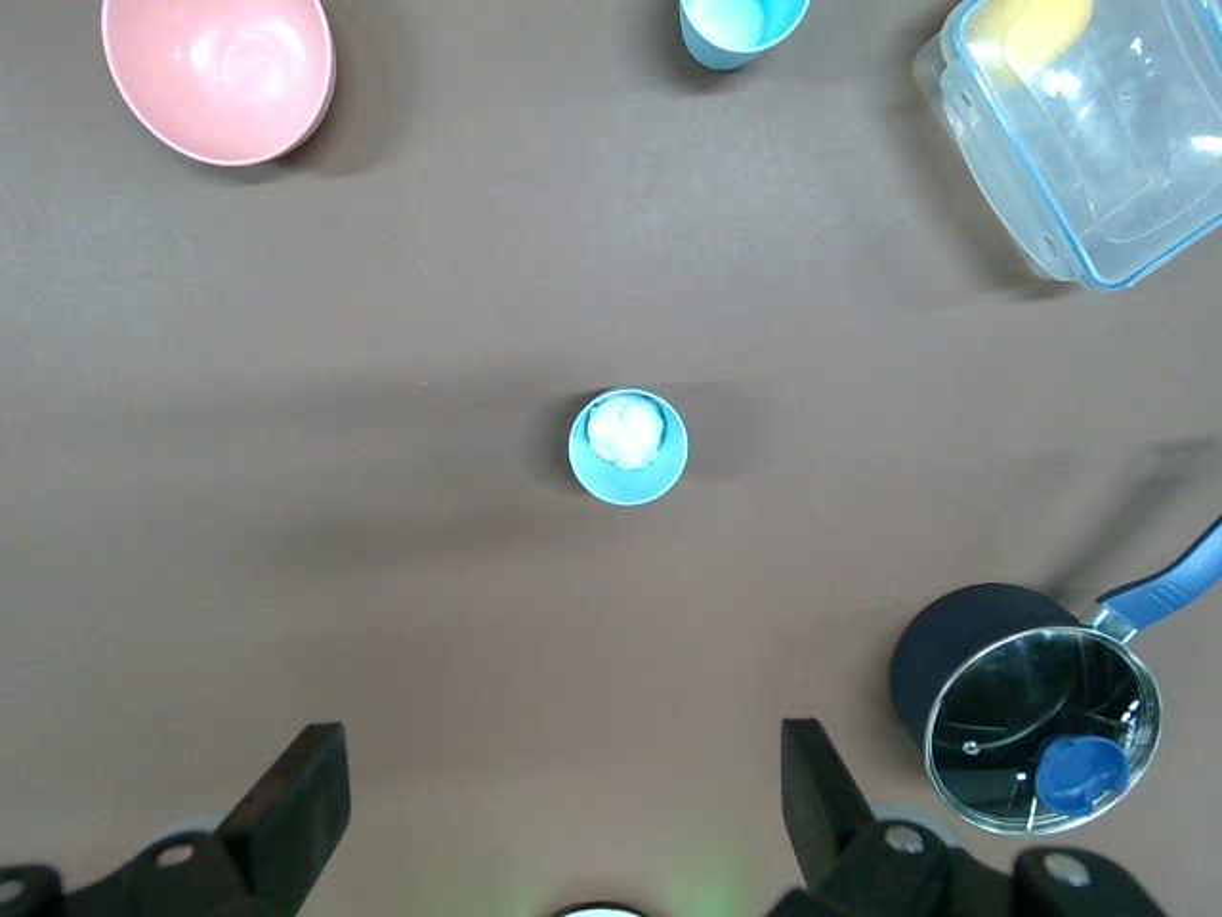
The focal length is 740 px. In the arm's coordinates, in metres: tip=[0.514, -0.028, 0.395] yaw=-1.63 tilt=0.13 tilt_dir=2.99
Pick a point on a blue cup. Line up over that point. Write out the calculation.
Blue cup: at (617, 486)
Going straight down, the gripper lands at: (601, 418)
Offset right in the picture ~ 0.012 m
Offset up in the picture ~ -0.042 m
Picture right, in the arm's axes = (cos(yaw), sin(yaw)) = (cos(-1.63), sin(-1.63)) = (-0.059, -0.998)
Picture up, in the arm's axes = (-sin(yaw), cos(yaw)) = (0.998, -0.059)
Move = offset right * picture right + offset up * picture up = 0.012 * (-0.059, -0.998) + (-0.042) * (0.998, -0.059) = (-0.043, -0.009) m
Goal = tip + move = (0.514, -0.028) + (-0.043, -0.009) = (0.471, -0.037) m
Length of the move = sqrt((-0.043)**2 + (-0.009)**2) = 0.044 m
Lined up to begin with (within 0.02 m)? 0.044 >= 0.02, so no
